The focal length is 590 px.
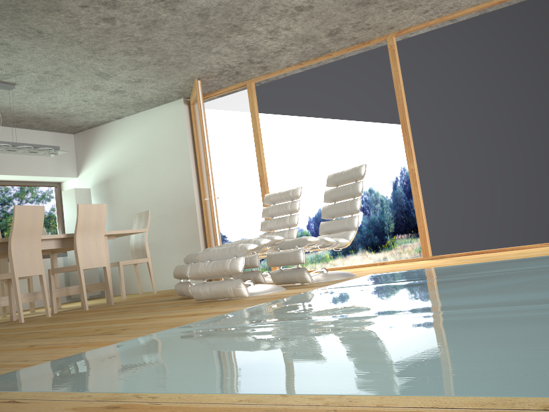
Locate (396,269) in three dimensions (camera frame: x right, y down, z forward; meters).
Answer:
(1.08, 0.56, 5.21)

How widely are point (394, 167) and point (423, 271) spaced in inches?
77.9

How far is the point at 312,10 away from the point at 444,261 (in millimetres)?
2611

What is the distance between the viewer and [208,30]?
5.53 m

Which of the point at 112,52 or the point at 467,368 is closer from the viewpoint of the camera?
the point at 467,368

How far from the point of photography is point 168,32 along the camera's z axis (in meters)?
5.45

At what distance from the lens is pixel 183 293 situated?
5.28 meters

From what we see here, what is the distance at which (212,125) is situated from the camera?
24125 mm

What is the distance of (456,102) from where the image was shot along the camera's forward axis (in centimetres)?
594

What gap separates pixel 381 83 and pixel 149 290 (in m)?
4.13

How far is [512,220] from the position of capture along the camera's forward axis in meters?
5.67

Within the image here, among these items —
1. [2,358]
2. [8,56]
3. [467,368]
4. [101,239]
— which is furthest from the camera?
[101,239]

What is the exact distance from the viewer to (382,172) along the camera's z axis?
6.38 m

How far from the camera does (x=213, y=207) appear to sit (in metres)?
6.80

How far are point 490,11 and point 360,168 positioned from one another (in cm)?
216

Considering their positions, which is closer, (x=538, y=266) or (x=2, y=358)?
(x=2, y=358)

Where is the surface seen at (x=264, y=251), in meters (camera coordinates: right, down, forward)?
(-0.10, 0.46, 5.99)

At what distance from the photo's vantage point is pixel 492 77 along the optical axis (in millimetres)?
5751

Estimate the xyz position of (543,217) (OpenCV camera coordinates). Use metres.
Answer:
(2.53, 0.11, 5.53)

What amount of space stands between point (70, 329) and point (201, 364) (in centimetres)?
227

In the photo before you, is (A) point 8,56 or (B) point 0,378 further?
(A) point 8,56

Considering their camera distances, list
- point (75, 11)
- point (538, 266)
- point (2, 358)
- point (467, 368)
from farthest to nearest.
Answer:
point (75, 11) > point (538, 266) > point (2, 358) > point (467, 368)

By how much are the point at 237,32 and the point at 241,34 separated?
8cm
